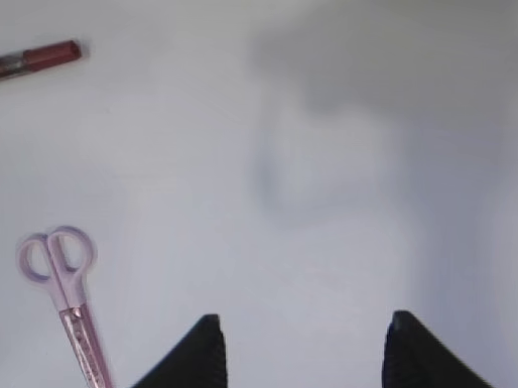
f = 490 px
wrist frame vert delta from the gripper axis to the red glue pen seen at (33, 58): Up 3.7 cm
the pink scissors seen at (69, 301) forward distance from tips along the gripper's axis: 19.6 cm
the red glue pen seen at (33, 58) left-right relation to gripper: Left
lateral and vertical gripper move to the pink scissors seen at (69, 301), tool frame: Left 15.8 cm, down 11.9 cm
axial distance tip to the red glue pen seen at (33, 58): 23.9 cm
